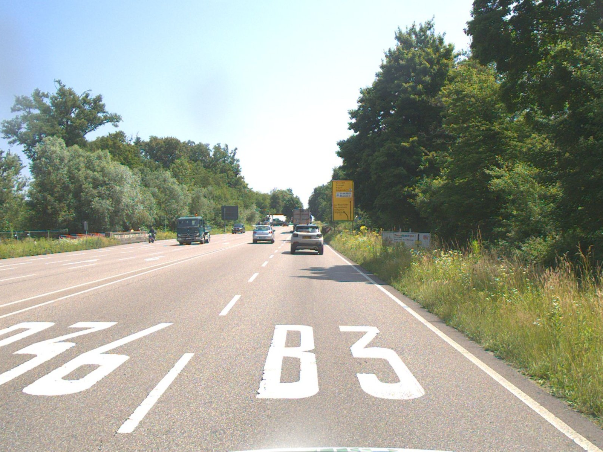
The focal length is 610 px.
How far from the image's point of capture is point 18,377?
6.08 meters

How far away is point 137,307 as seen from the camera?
11.0 metres

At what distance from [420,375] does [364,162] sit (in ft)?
160

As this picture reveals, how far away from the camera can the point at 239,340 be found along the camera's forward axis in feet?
26.5

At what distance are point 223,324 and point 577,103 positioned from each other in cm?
1662

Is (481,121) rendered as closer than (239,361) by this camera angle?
No

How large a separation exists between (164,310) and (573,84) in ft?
53.6

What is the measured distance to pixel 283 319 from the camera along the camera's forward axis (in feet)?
32.6

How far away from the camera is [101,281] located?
1652cm

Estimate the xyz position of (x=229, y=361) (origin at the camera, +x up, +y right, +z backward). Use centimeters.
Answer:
(-145, -81, -686)

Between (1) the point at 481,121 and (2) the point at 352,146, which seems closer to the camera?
(1) the point at 481,121

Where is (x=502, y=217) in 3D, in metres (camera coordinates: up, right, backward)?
(0.47, 11.90, -35.68)

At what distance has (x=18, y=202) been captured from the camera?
63992 mm

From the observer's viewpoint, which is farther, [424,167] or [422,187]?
[424,167]

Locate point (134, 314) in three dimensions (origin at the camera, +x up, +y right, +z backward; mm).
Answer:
(-1388, -2736, -10075)

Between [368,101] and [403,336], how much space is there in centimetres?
4762

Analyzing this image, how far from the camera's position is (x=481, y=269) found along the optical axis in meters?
12.0

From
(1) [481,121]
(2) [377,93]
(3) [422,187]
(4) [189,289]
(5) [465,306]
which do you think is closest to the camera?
(5) [465,306]

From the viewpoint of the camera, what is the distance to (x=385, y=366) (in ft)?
22.1

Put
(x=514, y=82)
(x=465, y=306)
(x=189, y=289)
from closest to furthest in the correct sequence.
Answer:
(x=465, y=306)
(x=189, y=289)
(x=514, y=82)

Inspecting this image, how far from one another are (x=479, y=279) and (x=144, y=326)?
6135 mm

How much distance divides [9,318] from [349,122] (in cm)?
5303

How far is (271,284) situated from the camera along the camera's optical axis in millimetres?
15356
